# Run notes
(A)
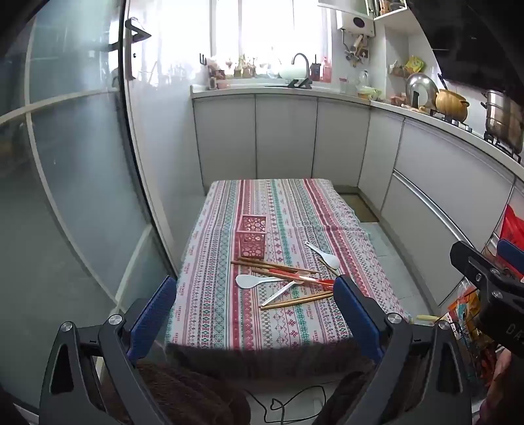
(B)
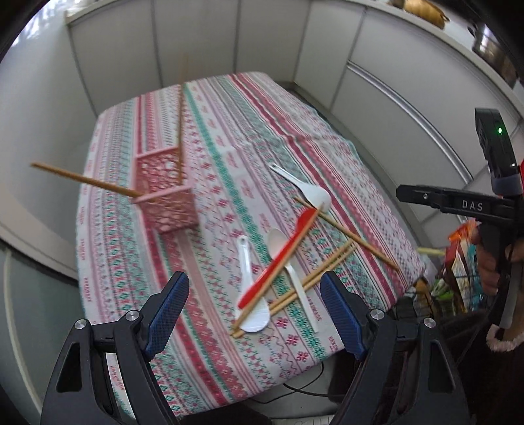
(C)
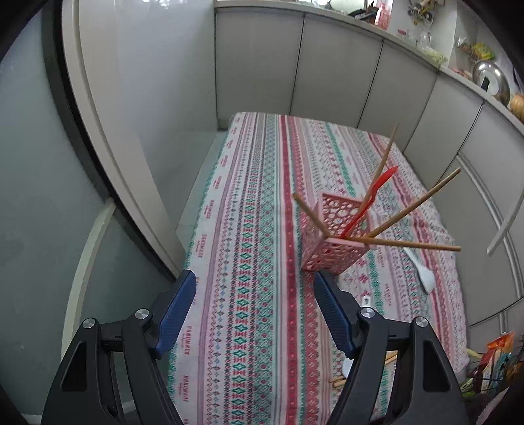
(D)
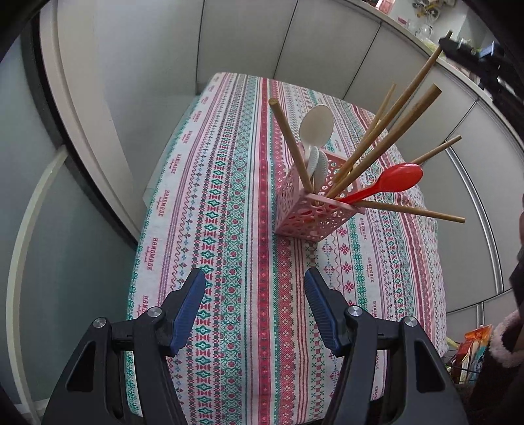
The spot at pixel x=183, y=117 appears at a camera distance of 840 millimeters.
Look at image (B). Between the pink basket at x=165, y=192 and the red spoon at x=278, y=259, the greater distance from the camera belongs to the red spoon.
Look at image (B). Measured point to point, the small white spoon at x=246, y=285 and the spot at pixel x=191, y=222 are 121 millimeters apart.
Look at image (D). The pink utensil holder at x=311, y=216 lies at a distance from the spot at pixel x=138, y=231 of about 310 millimeters.
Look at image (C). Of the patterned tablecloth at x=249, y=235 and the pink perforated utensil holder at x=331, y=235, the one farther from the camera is the patterned tablecloth.
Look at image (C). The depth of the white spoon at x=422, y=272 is 287 millimeters.
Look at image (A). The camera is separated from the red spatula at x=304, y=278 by 499 millimeters.
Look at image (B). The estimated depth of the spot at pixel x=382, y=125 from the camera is 669 millimeters.
